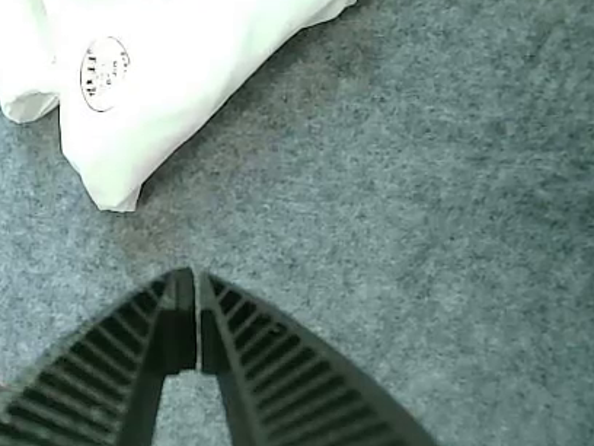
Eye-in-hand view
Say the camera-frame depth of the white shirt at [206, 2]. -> Approximately 207 millimetres
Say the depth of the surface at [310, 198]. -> Approximately 232 millimetres
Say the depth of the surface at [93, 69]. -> Approximately 216 millimetres
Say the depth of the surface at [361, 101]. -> Approximately 230 millimetres
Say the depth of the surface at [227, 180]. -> Approximately 235 millimetres
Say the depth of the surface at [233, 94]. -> Approximately 234 millimetres
